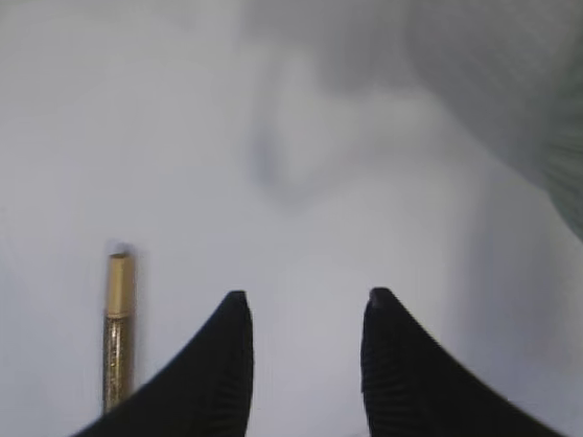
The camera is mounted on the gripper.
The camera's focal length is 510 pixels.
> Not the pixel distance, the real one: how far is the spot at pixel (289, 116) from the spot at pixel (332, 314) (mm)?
106
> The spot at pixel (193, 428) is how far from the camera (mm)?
69
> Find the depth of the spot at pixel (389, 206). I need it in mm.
259
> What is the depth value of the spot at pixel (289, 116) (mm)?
259
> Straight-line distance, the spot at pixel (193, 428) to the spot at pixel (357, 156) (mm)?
202
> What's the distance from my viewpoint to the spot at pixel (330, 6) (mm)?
246
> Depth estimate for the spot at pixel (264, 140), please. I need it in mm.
263
